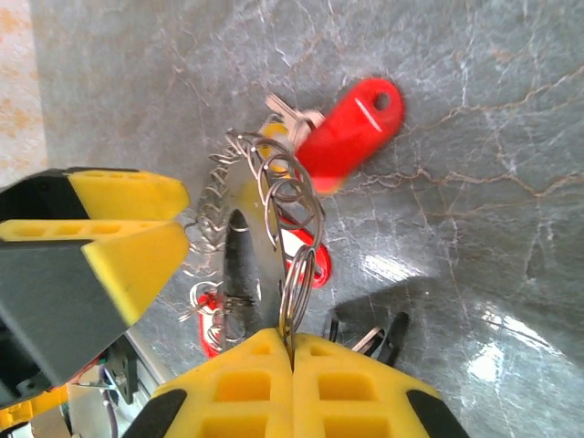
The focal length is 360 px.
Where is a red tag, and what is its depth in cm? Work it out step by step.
Pixel: (368, 116)
Edges: (330, 113), (372, 155)
Span in the image = √((372 - 330)² + (155 - 113)²) = 59 px
Actual span ≈ 2.0 cm
Distance from the camera = focal length × actual span / span in the image = 360 × 2.0 / 59 = 12.2 cm
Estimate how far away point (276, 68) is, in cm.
15.5
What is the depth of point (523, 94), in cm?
9.0
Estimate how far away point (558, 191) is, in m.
0.088
